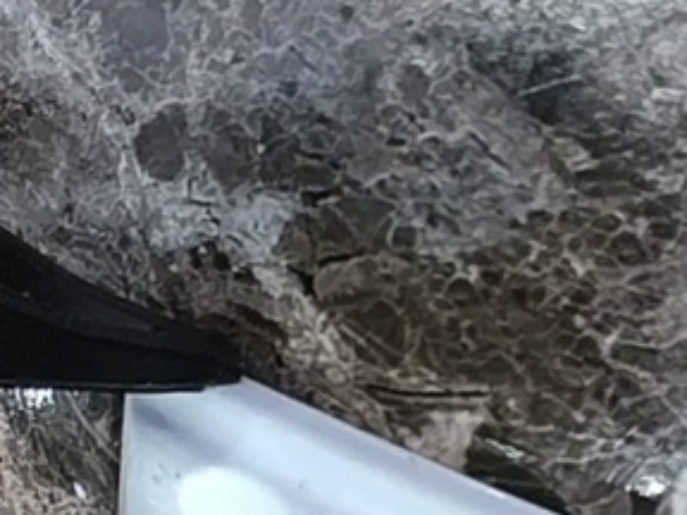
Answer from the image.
In the actual world, the spot at 511,361 is how far from the spot at 48,509?
1) 0.14 m
2) 0.46 m
3) 0.08 m
4) 0.26 m
1
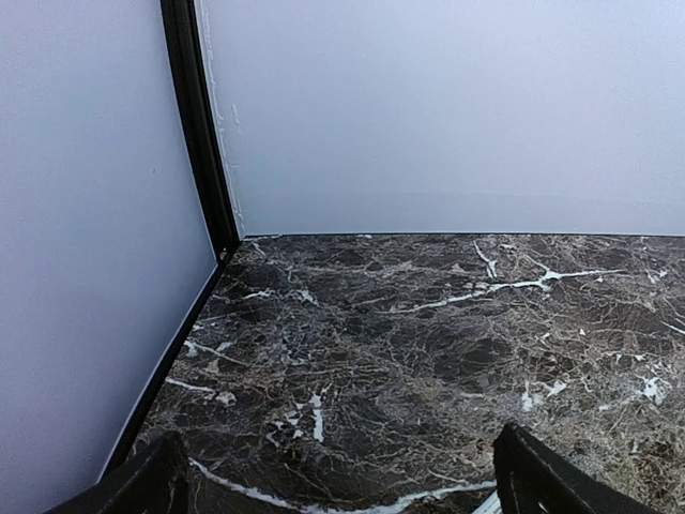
In the actual world, the spot at 42,314 is how far from the spot at 563,384?
1) 0.72 m
2) 0.38 m
2
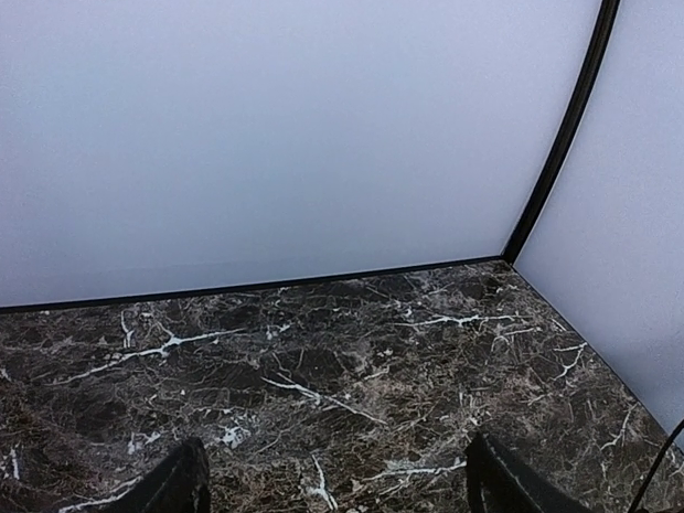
In the actual world, the spot at 91,256 is how far from the spot at 297,152?
1) 0.21 m
2) 0.34 m
2
